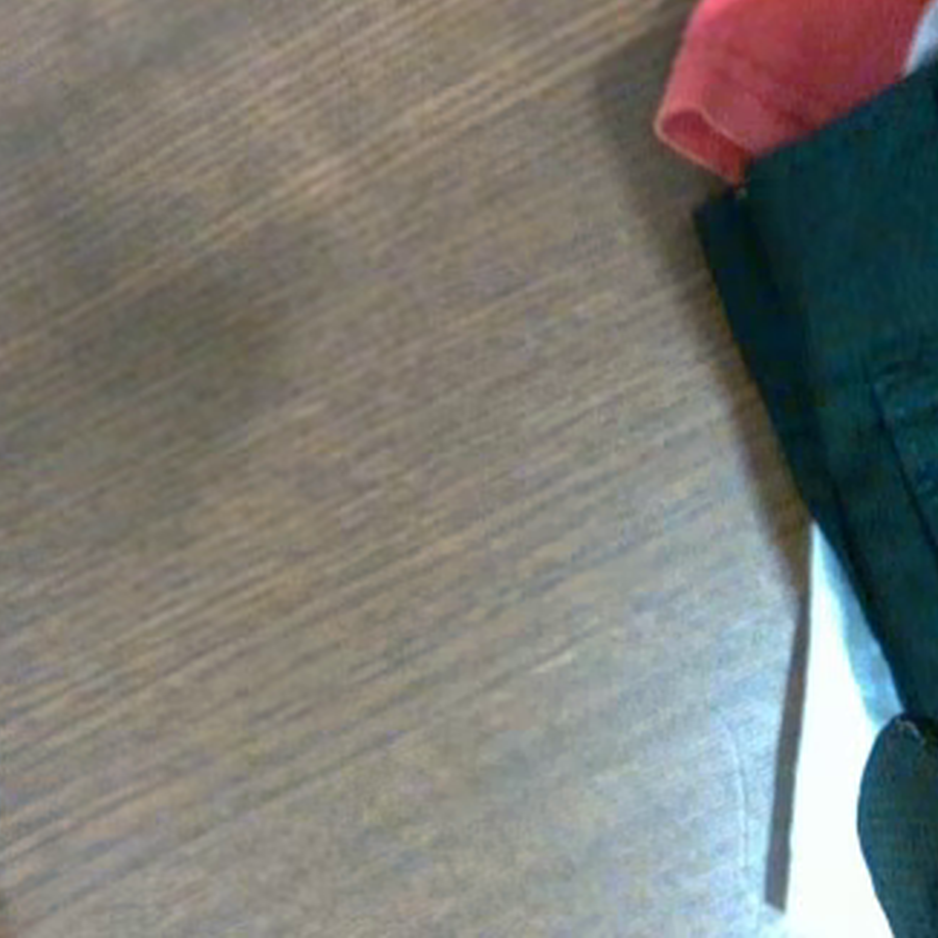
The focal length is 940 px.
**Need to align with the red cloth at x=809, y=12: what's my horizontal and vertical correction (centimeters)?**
7.4 cm to the right and 6.7 cm up

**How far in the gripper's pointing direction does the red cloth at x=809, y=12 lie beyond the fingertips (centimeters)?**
12.5 cm

